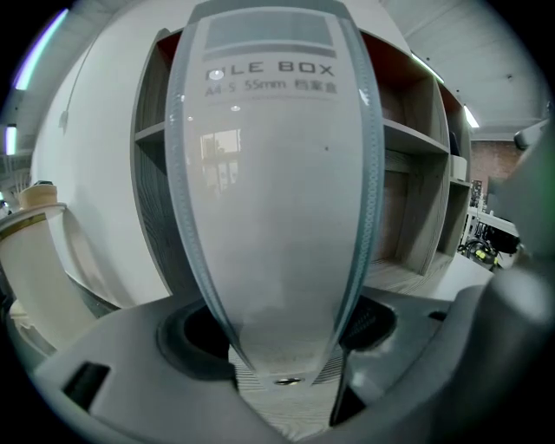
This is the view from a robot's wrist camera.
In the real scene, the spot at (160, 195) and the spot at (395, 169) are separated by 21.0 in, point to point.
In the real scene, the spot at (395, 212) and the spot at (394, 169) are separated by 5.0 in, point to point.
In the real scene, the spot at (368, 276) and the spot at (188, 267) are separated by 17.1 in, point to point.
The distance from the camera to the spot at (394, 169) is 10.7 in.
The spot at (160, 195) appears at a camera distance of 7.0 in.
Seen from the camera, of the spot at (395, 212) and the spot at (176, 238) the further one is the spot at (395, 212).
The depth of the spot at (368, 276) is 11.3 in.
